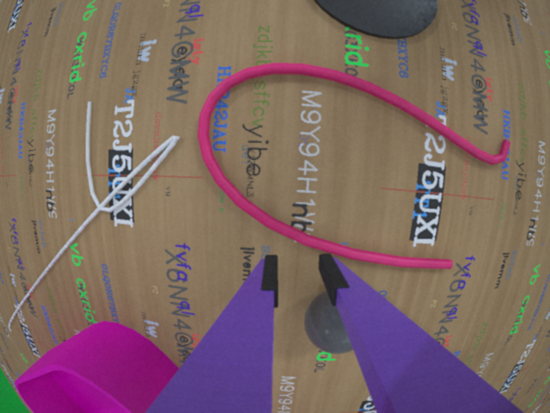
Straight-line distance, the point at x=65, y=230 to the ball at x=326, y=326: 20.1 cm.
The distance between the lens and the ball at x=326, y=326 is 12.2 cm.
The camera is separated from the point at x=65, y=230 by 16.1 cm.
